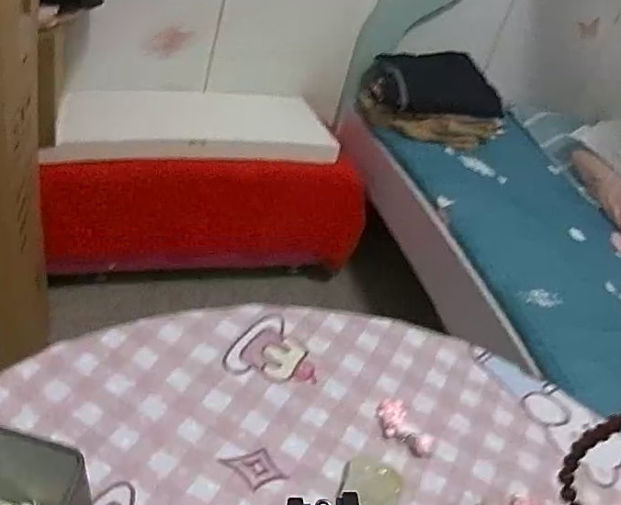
the surface at (134,150) distance from viewpoint: 4 feet
depth of the surface at (89,290): 4 feet
distance from camera to the surface at (266,85): 5 feet
the surface at (247,210) depth value: 4 feet
depth separation the surface at (222,479) to the surface at (184,161): 3 feet
the surface at (105,85) depth from viewpoint: 4 feet
